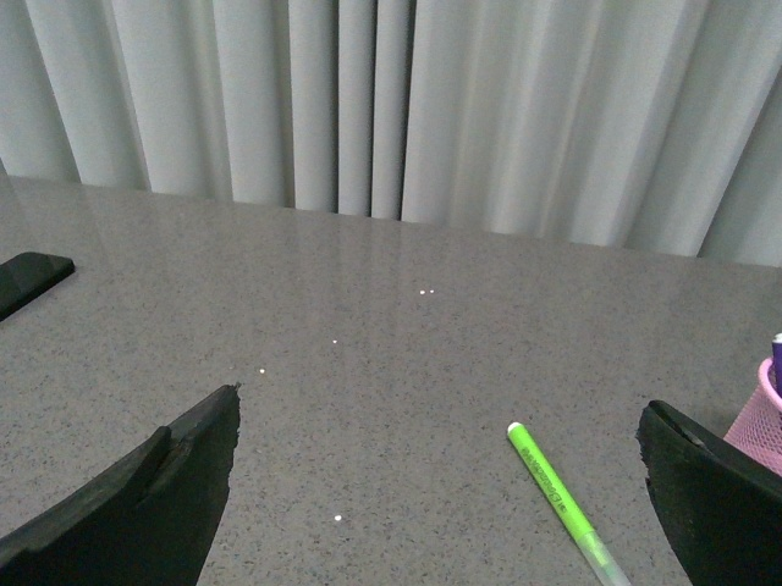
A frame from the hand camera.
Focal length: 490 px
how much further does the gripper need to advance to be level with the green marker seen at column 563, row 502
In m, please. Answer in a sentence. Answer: That'd be 0.134m.
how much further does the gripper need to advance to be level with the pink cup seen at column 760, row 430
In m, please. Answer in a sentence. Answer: That'd be 0.163m.
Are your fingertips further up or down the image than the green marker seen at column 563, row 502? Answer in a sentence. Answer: In the image, the fingertips appear further up.
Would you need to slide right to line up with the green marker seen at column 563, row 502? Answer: yep
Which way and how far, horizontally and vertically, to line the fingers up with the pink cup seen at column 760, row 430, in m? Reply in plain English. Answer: Needs 0.244m to the right and 0.173m down to point at the pink cup seen at column 760, row 430.
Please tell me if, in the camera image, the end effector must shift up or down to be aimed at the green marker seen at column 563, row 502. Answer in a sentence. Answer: That's a move down.
